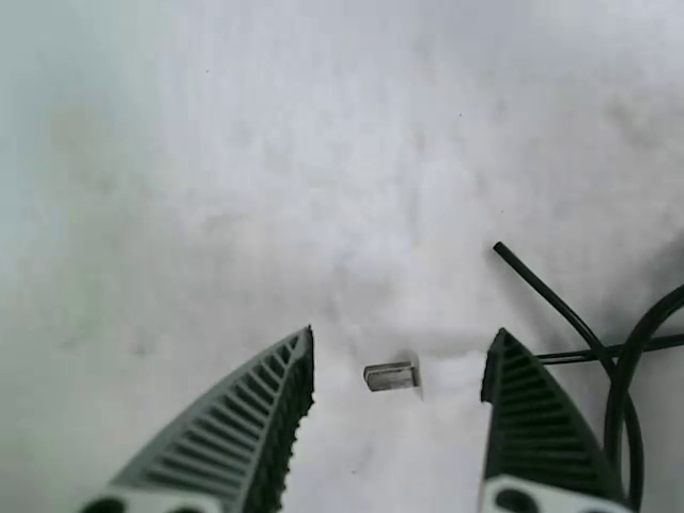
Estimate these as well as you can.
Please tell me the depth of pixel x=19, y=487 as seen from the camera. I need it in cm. It's about 17.0cm away.
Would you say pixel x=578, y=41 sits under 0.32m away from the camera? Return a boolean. true
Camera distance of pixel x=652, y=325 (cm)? Close to 15.1cm.
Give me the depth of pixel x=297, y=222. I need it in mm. I'd estimate 168mm.
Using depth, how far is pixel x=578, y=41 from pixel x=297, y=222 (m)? Close to 0.114m.
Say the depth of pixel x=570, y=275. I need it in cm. Looks like 15.8cm.
